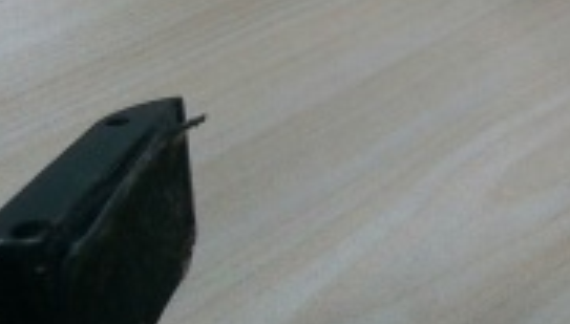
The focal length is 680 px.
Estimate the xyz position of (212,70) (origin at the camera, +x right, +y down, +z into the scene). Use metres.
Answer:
(-0.017, -0.022, 0.164)

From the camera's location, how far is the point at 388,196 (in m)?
0.143

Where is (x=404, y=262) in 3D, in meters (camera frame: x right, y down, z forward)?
(0.024, 0.020, 0.135)

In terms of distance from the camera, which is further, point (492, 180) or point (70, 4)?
point (70, 4)

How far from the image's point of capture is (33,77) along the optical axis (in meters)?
0.164

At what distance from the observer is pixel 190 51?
0.551 ft

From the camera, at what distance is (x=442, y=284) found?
0.132 meters

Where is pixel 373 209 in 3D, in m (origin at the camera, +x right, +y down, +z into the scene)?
(0.018, 0.010, 0.141)

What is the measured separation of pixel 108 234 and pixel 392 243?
75 mm

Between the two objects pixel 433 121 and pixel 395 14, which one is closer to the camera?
pixel 433 121

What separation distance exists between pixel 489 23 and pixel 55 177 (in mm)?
128

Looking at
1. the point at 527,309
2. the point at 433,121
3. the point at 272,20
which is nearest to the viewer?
the point at 527,309

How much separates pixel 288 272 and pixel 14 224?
73 mm

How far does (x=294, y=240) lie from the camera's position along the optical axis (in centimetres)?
13.8

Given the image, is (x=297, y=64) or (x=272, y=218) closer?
(x=272, y=218)

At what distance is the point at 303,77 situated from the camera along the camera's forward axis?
0.533 ft

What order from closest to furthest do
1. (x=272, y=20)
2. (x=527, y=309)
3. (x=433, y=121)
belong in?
(x=527, y=309)
(x=433, y=121)
(x=272, y=20)

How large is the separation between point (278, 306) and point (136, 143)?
0.058m

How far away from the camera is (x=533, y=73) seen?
161 millimetres

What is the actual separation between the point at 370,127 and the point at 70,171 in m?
0.087

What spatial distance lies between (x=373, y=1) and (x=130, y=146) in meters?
0.112

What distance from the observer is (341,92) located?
0.523 feet

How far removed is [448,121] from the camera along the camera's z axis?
0.504ft
